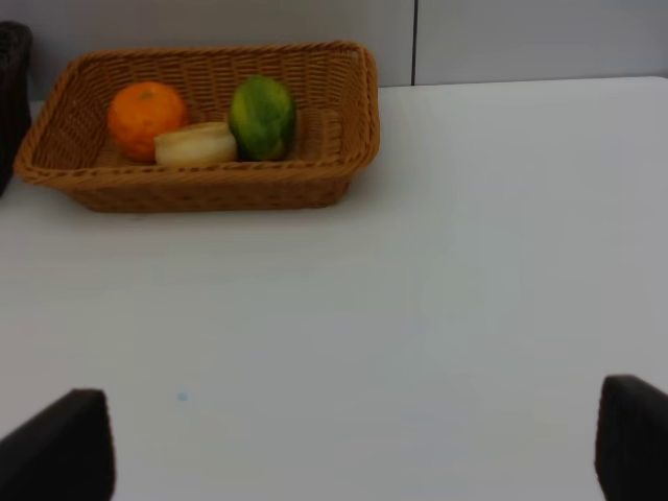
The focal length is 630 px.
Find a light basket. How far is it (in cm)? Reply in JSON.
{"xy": [198, 188], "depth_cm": 52.6}
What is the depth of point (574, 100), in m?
0.652
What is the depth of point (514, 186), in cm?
56.5
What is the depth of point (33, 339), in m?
0.477
